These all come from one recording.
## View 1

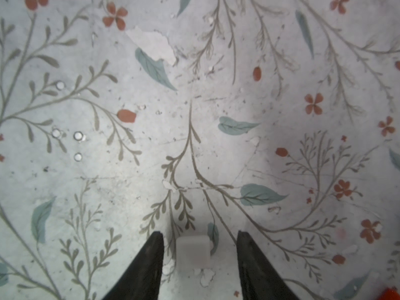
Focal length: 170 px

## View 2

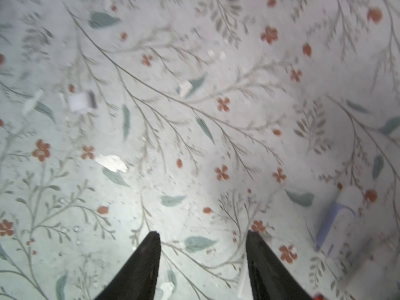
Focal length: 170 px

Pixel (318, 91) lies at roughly 161 mm from the camera.
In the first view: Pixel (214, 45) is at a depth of 102 mm.
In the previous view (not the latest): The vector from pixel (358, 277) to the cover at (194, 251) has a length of 119 mm.
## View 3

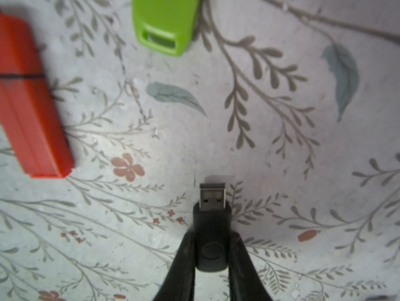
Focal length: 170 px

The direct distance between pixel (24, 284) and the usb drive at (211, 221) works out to 138 mm.
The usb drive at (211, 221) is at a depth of 85 mm.
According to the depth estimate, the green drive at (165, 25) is 50 mm from the camera.
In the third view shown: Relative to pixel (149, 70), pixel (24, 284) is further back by 59 mm.
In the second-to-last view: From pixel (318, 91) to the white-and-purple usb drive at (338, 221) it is 113 mm.
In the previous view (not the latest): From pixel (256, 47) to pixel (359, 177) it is 153 mm.
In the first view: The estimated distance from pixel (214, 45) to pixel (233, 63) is 15 mm.
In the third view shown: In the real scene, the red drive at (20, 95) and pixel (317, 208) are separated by 134 mm, point to point.
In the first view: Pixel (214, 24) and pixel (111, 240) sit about 141 mm from each other.
